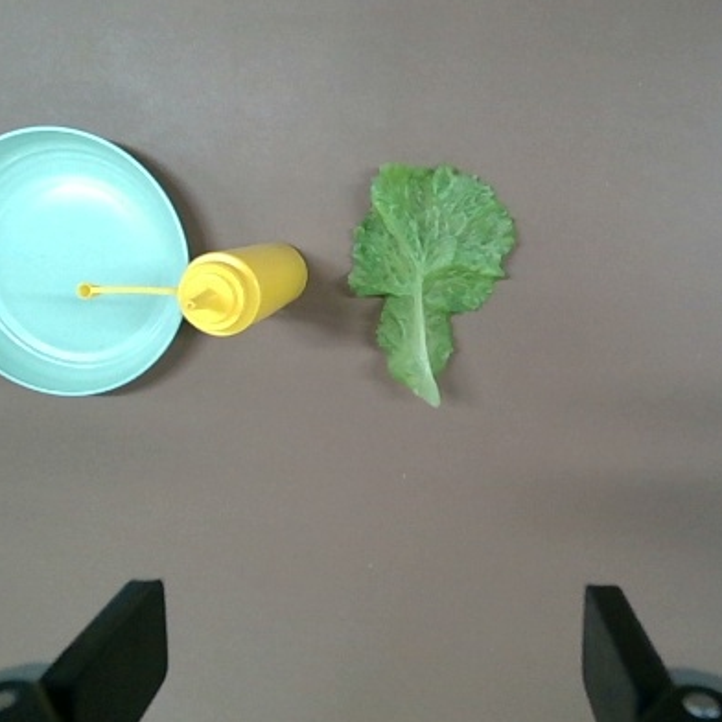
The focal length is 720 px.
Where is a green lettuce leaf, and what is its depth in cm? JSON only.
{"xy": [433, 238], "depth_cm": 51.5}
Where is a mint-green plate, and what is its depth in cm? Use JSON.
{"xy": [48, 210], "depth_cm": 53.6}
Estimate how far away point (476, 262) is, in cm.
51.7
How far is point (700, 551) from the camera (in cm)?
56.1
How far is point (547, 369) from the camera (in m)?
0.543
